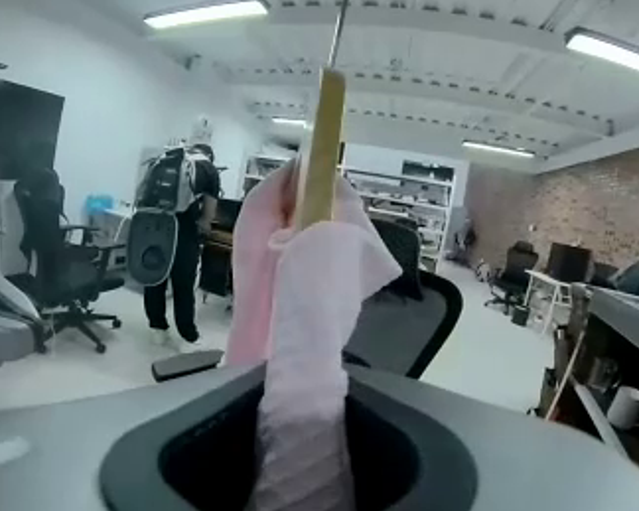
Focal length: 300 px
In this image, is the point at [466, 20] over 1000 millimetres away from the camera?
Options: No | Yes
Yes

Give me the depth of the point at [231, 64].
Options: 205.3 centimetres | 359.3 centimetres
359.3 centimetres

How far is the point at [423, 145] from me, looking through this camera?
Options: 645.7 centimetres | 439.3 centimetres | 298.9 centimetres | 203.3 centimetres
439.3 centimetres

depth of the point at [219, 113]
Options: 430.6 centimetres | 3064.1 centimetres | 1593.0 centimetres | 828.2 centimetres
430.6 centimetres

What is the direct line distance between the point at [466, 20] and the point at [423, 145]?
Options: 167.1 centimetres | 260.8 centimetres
260.8 centimetres

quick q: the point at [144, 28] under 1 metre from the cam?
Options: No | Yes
No

